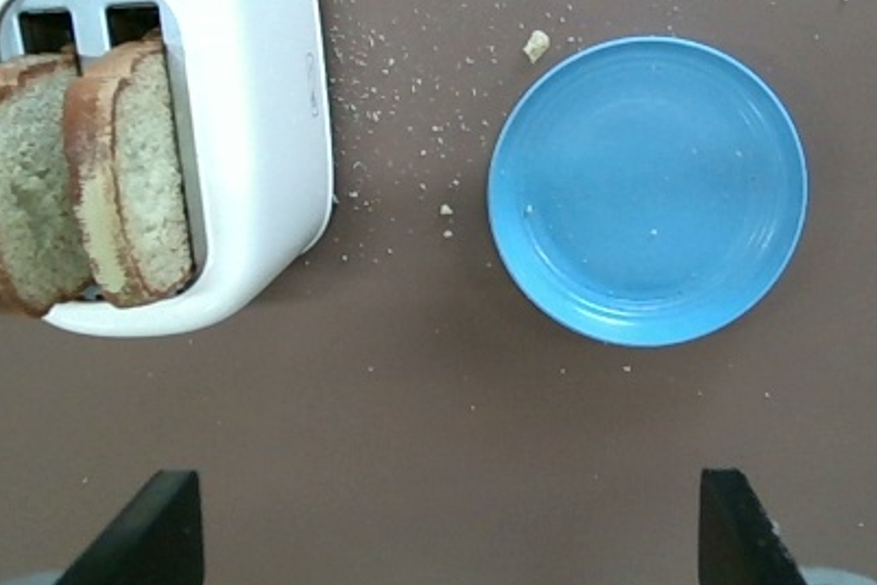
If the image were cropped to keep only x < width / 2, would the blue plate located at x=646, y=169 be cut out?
Yes
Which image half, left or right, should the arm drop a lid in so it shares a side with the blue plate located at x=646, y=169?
Right
